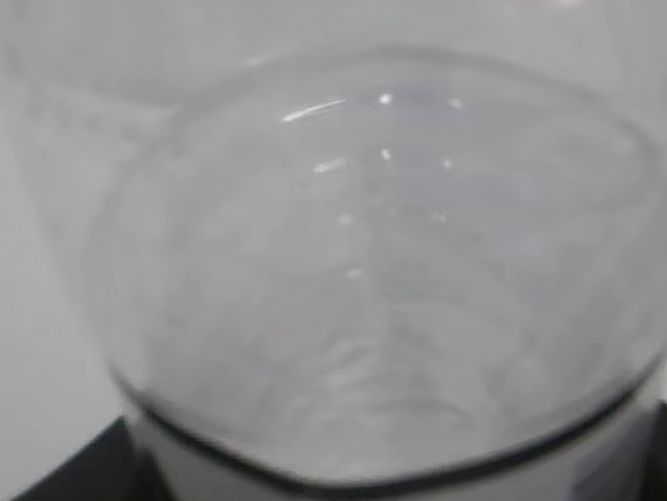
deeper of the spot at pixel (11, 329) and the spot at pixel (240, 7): the spot at pixel (240, 7)
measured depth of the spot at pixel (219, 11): 388 millimeters
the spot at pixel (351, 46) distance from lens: 399 millimeters
